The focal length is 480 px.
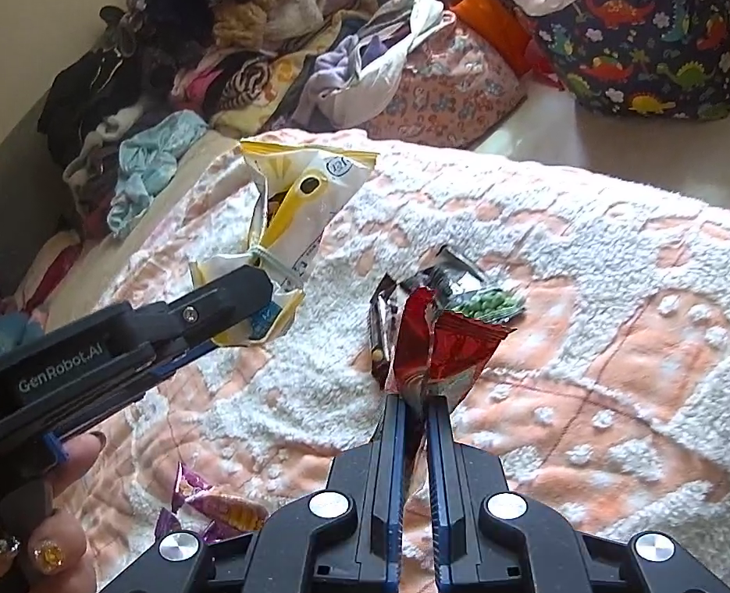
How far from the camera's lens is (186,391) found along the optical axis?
402mm

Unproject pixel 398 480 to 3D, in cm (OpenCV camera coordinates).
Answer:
(0.6, 3.6, 8.9)

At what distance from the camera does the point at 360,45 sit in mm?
1273

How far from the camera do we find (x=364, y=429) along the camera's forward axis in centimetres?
27.0

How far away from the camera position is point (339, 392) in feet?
0.975

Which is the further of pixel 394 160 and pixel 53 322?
pixel 53 322

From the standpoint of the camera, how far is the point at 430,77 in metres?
1.228

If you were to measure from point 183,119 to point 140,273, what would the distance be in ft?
2.970

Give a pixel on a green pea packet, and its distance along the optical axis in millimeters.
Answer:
(485, 300), 259 millimeters

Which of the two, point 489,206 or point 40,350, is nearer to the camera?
point 40,350

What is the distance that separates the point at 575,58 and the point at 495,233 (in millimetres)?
932

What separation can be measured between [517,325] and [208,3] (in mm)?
1692

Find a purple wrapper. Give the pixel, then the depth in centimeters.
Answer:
(215, 507), 26.6 centimeters

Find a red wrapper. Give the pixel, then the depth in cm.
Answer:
(438,351), 11.8 cm

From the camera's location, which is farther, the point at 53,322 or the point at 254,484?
the point at 53,322

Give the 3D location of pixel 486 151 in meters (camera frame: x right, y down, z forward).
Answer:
(0.343, -0.419, 1.307)

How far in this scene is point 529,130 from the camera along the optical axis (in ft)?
4.096

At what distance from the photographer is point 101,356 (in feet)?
0.391

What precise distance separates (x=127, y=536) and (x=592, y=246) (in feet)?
1.366

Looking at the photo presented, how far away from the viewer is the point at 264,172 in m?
0.225
